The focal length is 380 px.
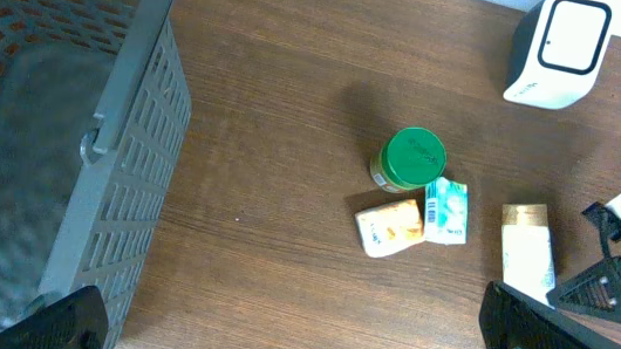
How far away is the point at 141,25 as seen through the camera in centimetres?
22.9

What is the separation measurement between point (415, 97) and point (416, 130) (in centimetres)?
11.6

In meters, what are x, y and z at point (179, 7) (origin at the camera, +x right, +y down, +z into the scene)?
(-0.182, -0.233, 0.519)

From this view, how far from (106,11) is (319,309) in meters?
0.42

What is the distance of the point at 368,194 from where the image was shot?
0.50 metres

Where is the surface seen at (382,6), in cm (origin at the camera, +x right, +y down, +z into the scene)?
(10.3, -24.1, 54.6)

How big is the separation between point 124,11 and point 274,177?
0.25m

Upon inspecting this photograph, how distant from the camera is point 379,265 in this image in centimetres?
48.7

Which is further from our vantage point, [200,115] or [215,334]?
[200,115]

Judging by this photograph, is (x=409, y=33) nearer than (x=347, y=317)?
No

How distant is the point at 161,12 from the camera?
233 millimetres

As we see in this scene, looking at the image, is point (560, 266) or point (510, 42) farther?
point (510, 42)

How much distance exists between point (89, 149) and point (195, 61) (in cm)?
32.6

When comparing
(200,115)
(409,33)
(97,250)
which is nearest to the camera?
(97,250)

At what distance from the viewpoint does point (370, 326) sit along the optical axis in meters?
0.47

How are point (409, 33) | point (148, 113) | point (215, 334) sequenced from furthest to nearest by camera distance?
point (409, 33), point (215, 334), point (148, 113)

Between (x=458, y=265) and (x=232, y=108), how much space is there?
1.178 ft

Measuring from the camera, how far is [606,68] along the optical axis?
561 mm

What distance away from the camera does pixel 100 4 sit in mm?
382

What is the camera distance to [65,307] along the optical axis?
0.08 meters

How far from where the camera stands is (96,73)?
18.99 inches

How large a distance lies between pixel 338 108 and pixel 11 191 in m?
0.42

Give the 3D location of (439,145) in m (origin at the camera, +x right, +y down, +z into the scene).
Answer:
(0.144, -0.032, 0.429)
